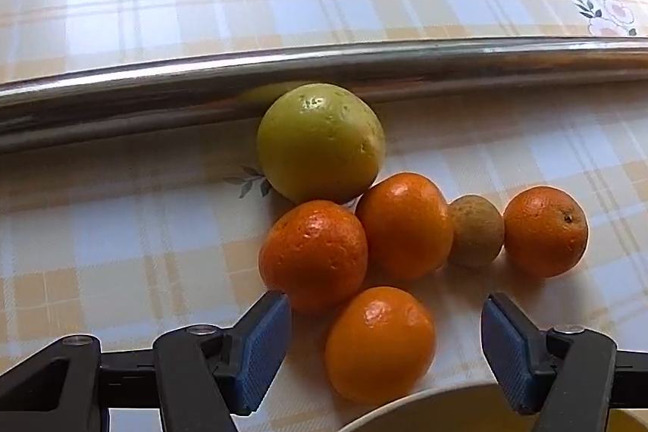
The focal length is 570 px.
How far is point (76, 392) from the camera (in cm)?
7.3
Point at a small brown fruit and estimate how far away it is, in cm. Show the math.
Location: (476, 220)
Opposite edges: (476, 195), (476, 267)
Size in pixels = 267 − 195 = 72 px
True size ≈ 2.9 cm
Distance = focal length × true size / size in pixels = 570 × 2.9 / 72 = 23.0 cm
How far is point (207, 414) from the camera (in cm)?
7.2
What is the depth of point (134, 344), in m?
0.171
